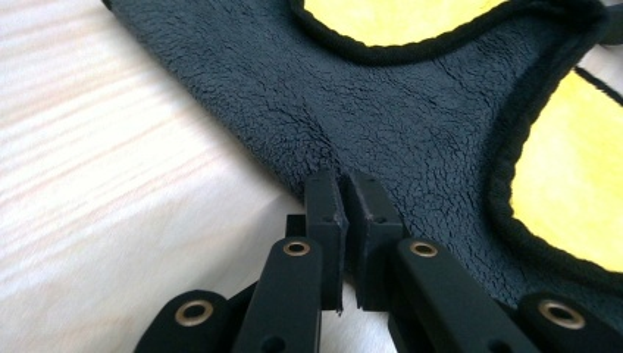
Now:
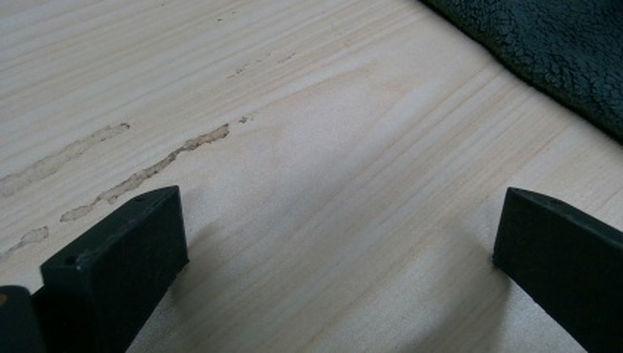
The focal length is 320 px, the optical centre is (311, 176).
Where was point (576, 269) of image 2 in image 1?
on the gripper
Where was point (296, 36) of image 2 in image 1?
out of view
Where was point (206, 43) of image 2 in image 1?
out of view
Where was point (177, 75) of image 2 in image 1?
out of view
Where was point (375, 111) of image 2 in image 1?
out of view
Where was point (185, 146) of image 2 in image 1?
out of view
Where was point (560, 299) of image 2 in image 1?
on the gripper
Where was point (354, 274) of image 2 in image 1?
out of view
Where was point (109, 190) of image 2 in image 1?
out of view
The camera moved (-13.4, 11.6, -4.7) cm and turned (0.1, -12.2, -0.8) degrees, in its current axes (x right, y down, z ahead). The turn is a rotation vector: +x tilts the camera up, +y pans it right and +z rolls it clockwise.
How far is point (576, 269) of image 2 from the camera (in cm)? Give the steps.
Match in image 1: it moves with the camera, so can't triangulate
Depth ~ 6.2 cm
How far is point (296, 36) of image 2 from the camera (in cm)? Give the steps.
Match in image 1: out of view, so can't triangulate
Depth ~ 14.1 cm
